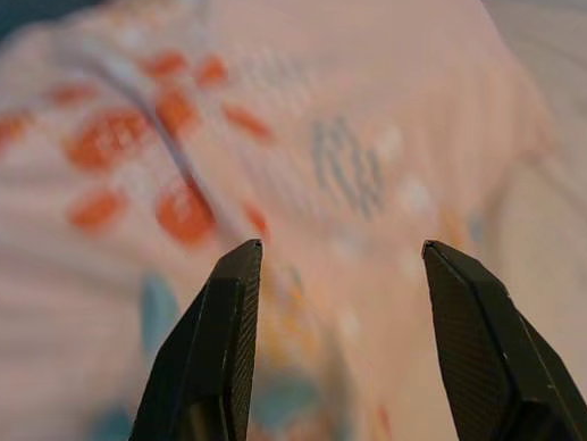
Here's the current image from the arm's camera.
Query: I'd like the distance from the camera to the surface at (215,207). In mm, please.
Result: It's roughly 225 mm from the lens.
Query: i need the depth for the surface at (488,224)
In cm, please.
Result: The surface at (488,224) sits about 39.0 cm away.
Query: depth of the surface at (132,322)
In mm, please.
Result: Around 193 mm.
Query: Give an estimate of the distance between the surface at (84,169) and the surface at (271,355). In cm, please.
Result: About 12.5 cm apart.
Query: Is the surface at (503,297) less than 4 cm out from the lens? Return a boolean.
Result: False
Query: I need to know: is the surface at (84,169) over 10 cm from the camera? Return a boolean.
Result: True
